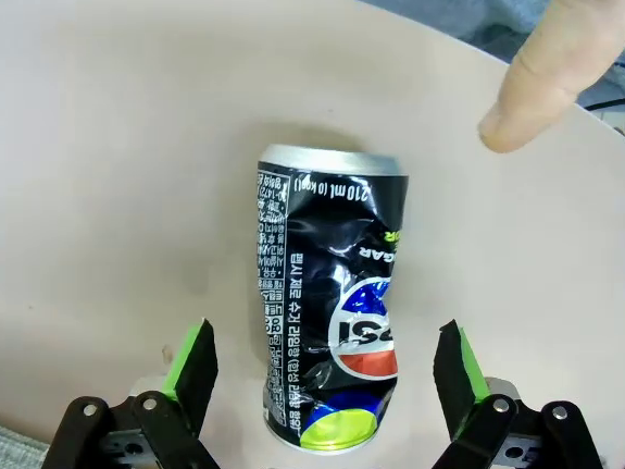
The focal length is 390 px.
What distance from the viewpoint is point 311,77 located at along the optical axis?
146mm

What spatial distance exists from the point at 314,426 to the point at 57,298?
12.3 cm

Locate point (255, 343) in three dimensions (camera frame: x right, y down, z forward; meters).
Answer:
(-0.025, 0.048, 0.170)

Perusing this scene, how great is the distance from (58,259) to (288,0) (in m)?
0.144

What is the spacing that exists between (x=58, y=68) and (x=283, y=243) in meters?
0.117

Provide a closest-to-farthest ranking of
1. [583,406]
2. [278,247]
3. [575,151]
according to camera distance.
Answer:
[278,247]
[575,151]
[583,406]

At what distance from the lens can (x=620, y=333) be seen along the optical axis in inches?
8.79

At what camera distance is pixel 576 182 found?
0.597 feet

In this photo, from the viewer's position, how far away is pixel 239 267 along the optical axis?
16.0cm

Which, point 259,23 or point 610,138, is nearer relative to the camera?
point 259,23

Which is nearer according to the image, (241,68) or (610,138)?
(241,68)

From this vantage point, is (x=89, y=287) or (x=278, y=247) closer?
(x=278, y=247)

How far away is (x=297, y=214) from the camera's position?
0.379 ft

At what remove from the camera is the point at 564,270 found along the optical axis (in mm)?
194

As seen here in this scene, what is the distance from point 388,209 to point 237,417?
0.129 meters

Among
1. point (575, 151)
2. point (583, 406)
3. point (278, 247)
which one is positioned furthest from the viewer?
point (583, 406)

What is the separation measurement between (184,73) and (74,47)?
5.0cm

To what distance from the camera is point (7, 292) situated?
0.143m

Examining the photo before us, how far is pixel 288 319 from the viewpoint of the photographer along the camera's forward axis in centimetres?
12.4

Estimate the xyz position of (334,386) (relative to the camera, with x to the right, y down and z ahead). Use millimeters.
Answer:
(8, 52, 128)

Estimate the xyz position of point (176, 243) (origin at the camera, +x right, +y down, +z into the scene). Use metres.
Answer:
(-0.055, 0.003, 0.153)

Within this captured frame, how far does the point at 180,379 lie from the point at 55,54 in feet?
0.440

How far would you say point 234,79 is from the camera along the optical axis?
0.465 feet
